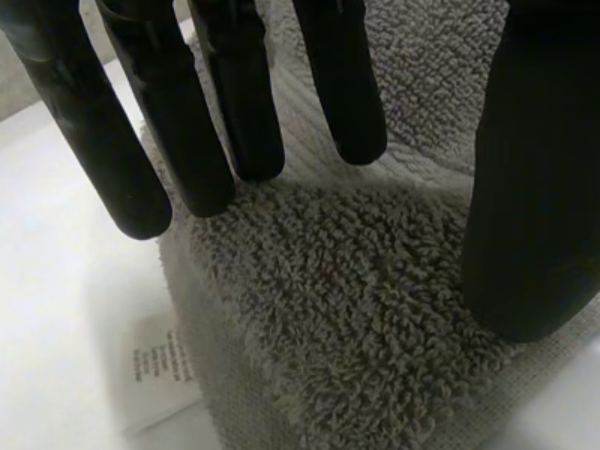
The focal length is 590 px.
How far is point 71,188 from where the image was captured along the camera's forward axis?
430 mm

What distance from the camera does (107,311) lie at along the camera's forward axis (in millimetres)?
313

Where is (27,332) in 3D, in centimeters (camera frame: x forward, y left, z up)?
(31.6, 14.6, -5.8)

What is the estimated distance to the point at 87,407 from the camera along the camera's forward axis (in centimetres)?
26.8

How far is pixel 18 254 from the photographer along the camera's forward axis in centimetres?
37.7

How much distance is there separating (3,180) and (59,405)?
0.847ft

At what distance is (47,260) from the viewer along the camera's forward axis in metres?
0.363

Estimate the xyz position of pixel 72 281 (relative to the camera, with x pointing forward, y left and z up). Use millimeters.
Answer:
(341, 131, -33)

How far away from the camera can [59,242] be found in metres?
0.374

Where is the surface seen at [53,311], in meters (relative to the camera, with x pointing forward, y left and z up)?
(0.325, 0.136, -0.048)

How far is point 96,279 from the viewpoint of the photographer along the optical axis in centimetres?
33.6

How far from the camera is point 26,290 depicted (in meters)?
0.345

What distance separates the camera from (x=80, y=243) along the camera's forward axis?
366 millimetres
